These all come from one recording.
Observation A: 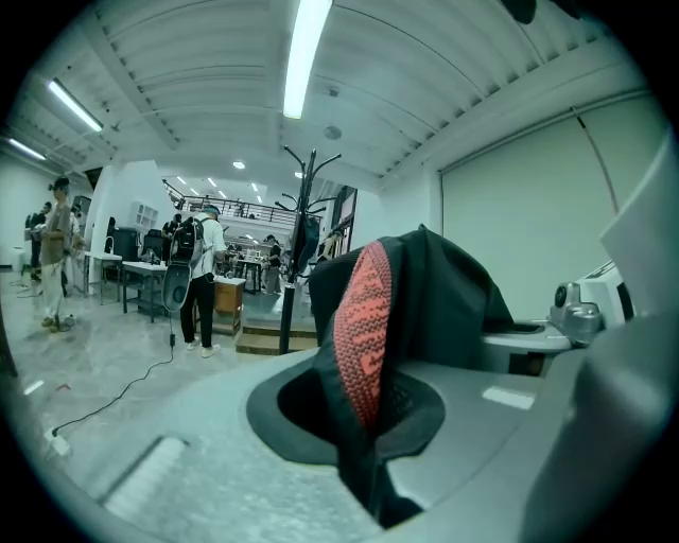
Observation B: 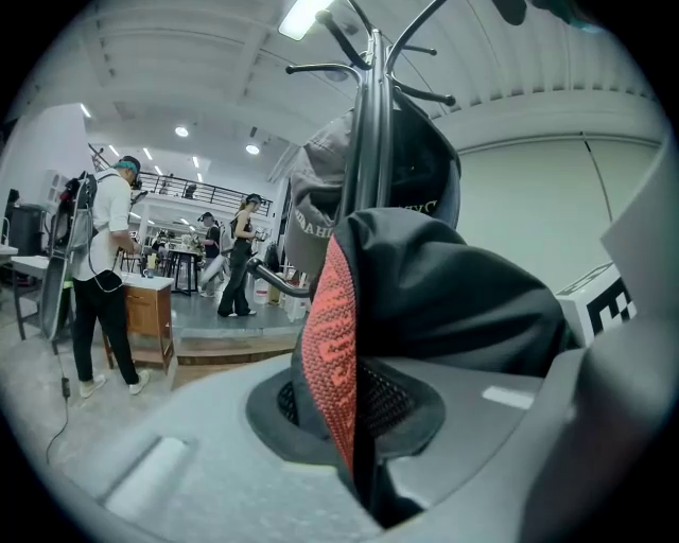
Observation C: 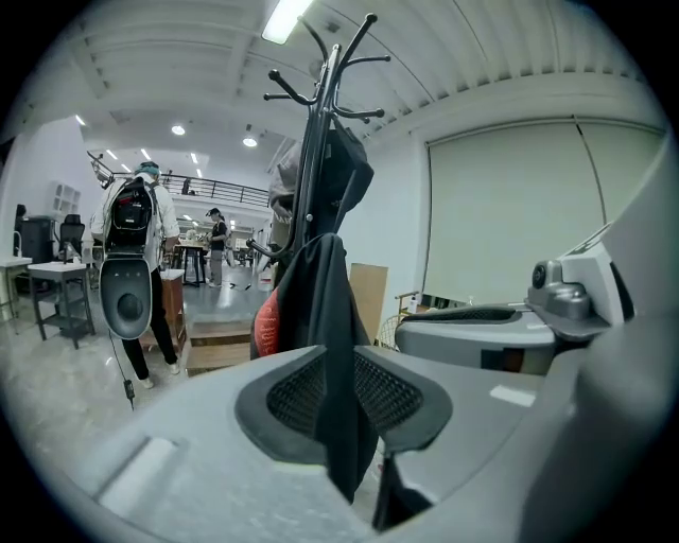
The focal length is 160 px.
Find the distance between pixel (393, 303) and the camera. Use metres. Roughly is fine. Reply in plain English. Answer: From the lens, pixel (393, 303) is about 1.8 metres away.
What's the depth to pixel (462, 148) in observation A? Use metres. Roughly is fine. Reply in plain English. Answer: The image puts pixel (462, 148) in observation A at a depth of 1.3 metres.
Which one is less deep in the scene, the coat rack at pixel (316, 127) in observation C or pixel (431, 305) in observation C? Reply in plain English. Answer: The coat rack at pixel (316, 127) in observation C and pixel (431, 305) in observation C differ in depth, and the closer of them is the coat rack at pixel (316, 127) in observation C.
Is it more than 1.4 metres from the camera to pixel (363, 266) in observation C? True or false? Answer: true
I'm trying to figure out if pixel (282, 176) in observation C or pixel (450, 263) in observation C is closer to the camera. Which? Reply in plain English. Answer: Between pixel (450, 263) in observation C and pixel (282, 176) in observation C, the nearer to the camera turns out to be pixel (282, 176) in observation C.
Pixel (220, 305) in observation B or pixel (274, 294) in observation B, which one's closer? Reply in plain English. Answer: Between pixel (274, 294) in observation B and pixel (220, 305) in observation B, the one closer to the camera is pixel (220, 305) in observation B.
